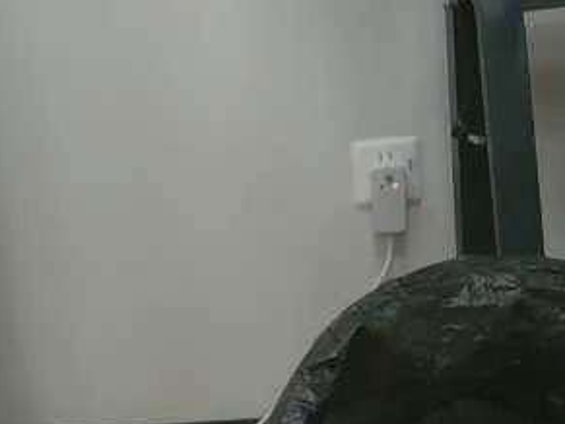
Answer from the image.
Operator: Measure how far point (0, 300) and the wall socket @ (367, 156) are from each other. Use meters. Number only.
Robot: 0.551
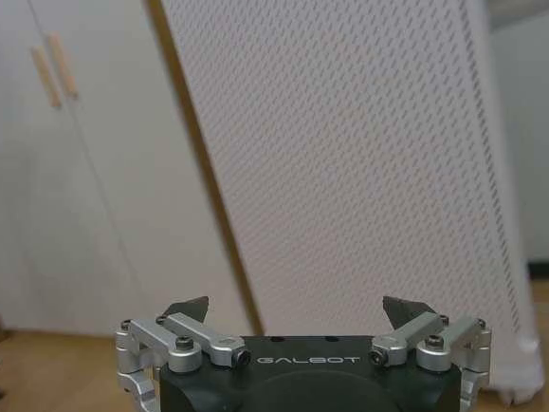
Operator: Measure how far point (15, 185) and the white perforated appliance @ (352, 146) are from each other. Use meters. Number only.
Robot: 1.078
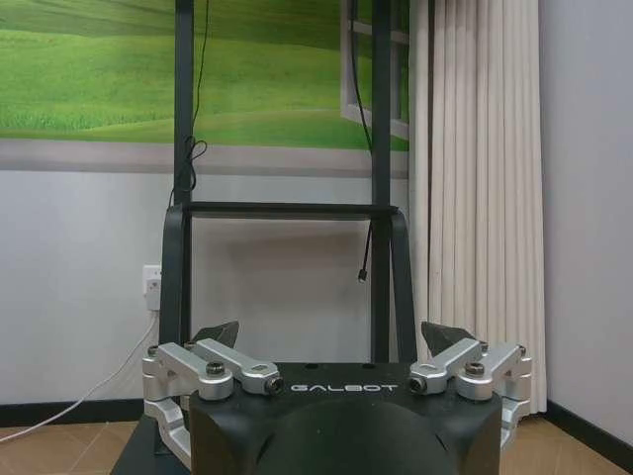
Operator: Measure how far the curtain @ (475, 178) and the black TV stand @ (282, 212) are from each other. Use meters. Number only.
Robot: 0.557
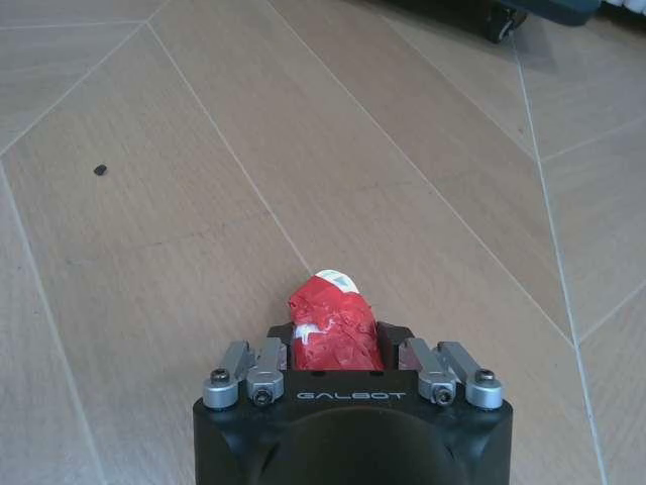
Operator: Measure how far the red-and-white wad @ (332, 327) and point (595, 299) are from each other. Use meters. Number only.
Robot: 0.243
